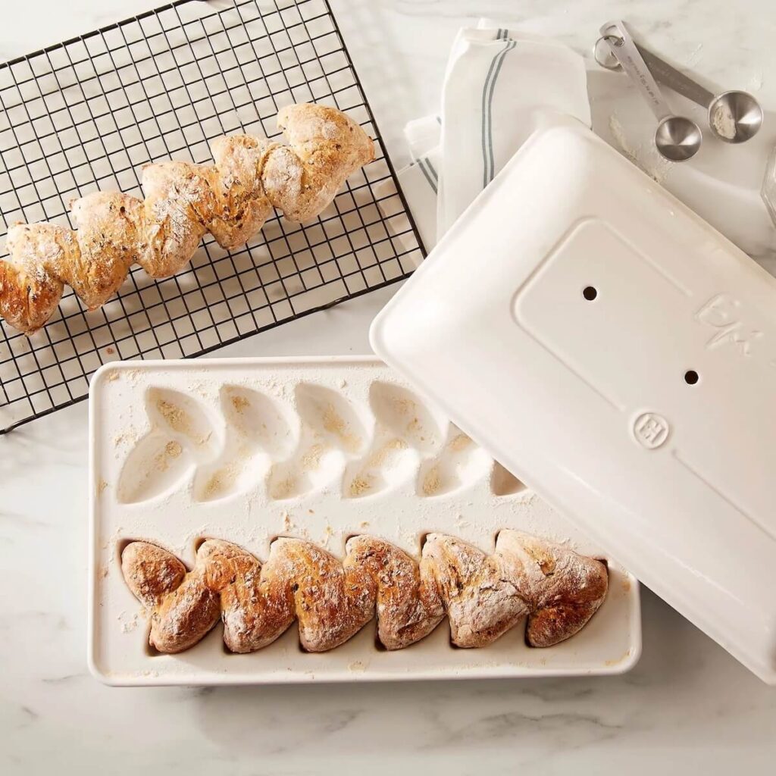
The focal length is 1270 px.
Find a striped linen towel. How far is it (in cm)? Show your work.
Location: (486, 119)
Endpoints: (411, 211), (549, 39)
Size in pixels = √((549 - 411)² + (211 - 39)²) = 221 px
Physical size ≈ 16.1 cm
Depth = focal length × physical size / size in pixels = 1270 × 16.1 / 221 = 92.5 cm
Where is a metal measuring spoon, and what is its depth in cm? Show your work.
Location: (669, 124)
Endpoints: (608, 22), (690, 158)
Size in pixels = √((690 - 608)² + (158 - 22)²) = 159 px
Physical size ≈ 12.0 cm
Depth = focal length × physical size / size in pixels = 1270 × 12.0 / 159 = 95.8 cm
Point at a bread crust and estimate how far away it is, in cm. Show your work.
Location: (366, 592)
Endpoints: (133, 592), (607, 588)
Size in pixels = √((607 - 133)² + (592 - 588)²) = 474 px
Physical size ≈ 33.4 cm
Depth = focal length × physical size / size in pixels = 1270 × 33.4 / 474 = 89.5 cm
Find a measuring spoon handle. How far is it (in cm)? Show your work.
Location: (635, 66)
Endpoints: (608, 22), (666, 117)
Size in pixels = √((666 - 608)² + (117 - 22)²) = 111 px
Physical size ≈ 8.5 cm
Depth = focal length × physical size / size in pixels = 1270 × 8.5 / 111 = 97.3 cm
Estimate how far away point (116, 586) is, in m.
0.91
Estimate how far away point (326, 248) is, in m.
0.96
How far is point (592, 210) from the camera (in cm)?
83.0
